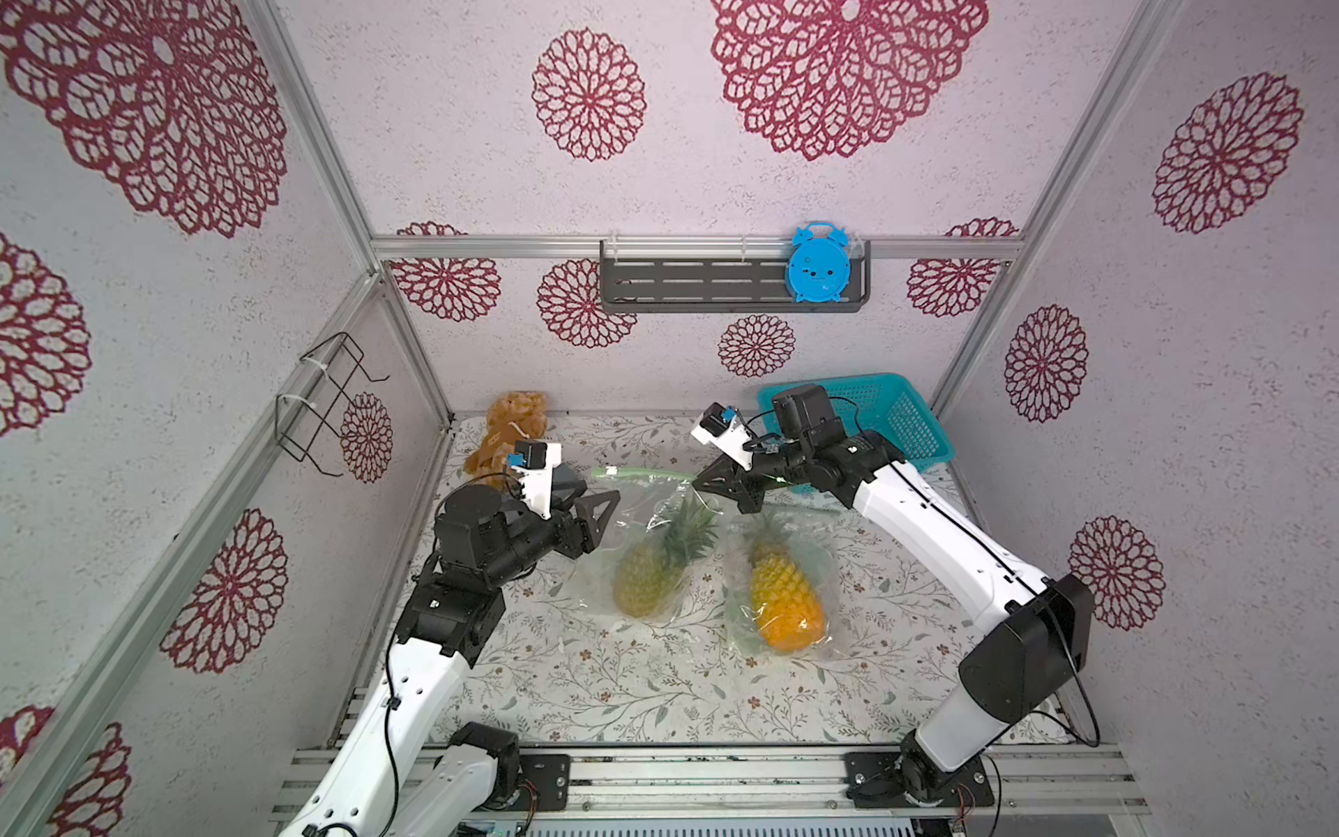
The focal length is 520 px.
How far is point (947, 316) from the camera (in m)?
1.087
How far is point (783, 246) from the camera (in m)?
0.958
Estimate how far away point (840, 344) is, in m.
1.145
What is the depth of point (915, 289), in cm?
104.0
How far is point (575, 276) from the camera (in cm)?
100.9
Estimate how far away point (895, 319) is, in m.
1.096
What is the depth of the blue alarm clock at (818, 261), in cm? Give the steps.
Edges: (787, 261), (850, 261)
Actual size ≈ 10.8 cm
Size in pixels = 850 − 787 = 63 px
Depth = focal length × actual size ÷ size in pixels = 520 × 10.8 ÷ 63 = 89.1 cm
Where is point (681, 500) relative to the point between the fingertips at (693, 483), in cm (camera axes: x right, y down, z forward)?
-1.8, 2.4, -1.0
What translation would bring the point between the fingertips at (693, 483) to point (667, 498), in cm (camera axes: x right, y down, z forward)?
-3.8, 2.0, -1.4
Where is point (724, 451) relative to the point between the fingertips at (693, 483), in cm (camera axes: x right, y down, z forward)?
3.5, -4.5, -8.8
